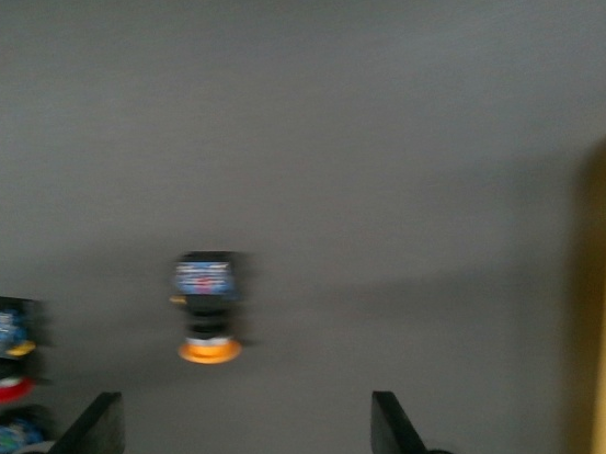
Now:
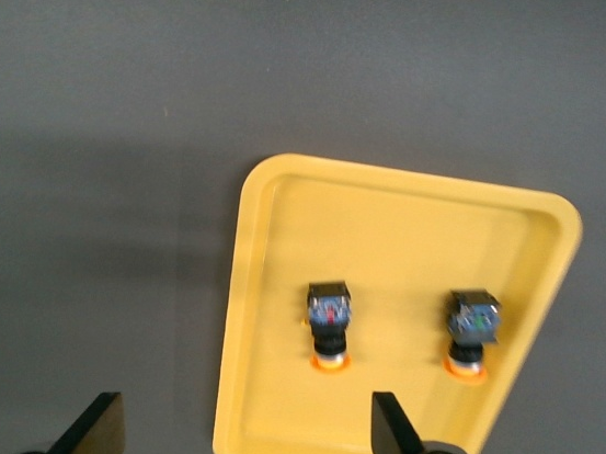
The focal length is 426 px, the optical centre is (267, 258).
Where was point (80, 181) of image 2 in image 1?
[388, 222]
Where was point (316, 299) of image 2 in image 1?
out of view
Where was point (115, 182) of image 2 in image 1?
[429, 212]
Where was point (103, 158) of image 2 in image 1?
[414, 188]
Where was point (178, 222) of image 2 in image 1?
[506, 238]
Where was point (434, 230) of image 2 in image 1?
out of view
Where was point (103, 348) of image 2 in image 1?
[423, 413]
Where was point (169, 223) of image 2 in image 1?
[496, 242]
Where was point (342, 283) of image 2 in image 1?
out of view
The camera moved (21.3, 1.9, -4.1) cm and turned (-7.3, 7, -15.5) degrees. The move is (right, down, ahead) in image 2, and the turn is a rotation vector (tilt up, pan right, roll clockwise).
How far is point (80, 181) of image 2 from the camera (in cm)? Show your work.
Same point in image 1: (388, 222)
Lens distortion: small
Corrected for the turn = (388, 222) rotated by (7.3, -7, 15.5) degrees = (348, 195)
Shift in x = 348 - 80 = 268 px
Pixels from centre = 348 - 267 = 81 px
Depth = (focal length × move right - pixels from centre × move ahead) / shift = (426 × 21.3 - 81 × (-4.1)) / 268 = (9073.8 - (-332.1)) / 268 = 9405.9 / 268 = 35.1 cm
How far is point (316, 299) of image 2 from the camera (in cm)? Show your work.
Same point in image 1: out of view, so can't triangulate
Estimated depth ≈ 36.2 cm
